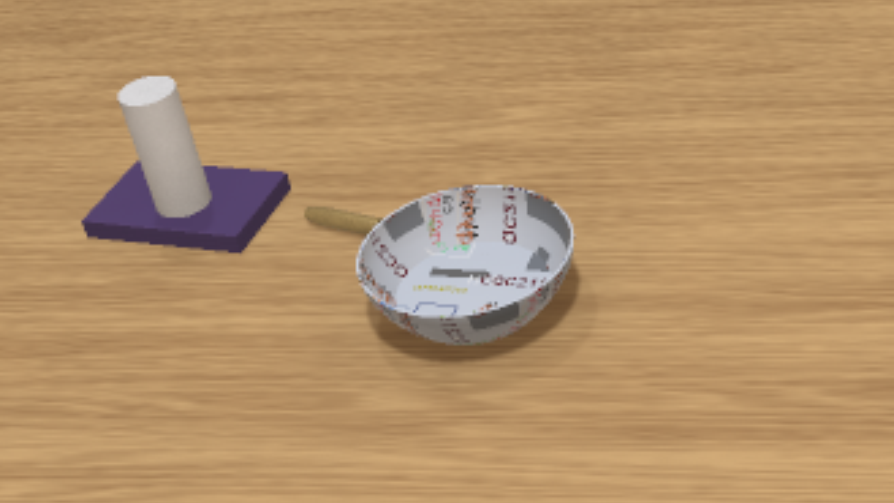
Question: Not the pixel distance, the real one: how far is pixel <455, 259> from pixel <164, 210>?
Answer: 12.1 centimeters.

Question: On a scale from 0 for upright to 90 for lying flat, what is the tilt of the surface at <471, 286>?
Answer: 90 degrees.

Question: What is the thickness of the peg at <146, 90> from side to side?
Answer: 2.1 centimeters.

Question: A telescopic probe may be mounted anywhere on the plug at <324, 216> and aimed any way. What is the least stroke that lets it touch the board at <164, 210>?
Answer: 1.7 centimeters.

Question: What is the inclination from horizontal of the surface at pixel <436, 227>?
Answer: 60 degrees.

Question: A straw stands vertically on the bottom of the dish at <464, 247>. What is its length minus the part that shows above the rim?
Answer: 1.8 centimeters.

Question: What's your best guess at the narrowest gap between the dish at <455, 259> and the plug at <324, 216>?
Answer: 1.5 centimeters.

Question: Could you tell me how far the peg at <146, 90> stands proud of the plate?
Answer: 5.0 centimeters.

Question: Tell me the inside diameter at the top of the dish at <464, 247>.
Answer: 7.2 centimeters.

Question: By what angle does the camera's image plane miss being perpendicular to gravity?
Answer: 55 degrees.

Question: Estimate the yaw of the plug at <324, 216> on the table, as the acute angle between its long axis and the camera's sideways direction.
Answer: 30 degrees.

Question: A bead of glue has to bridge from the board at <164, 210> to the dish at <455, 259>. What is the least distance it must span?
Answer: 6.5 centimeters.

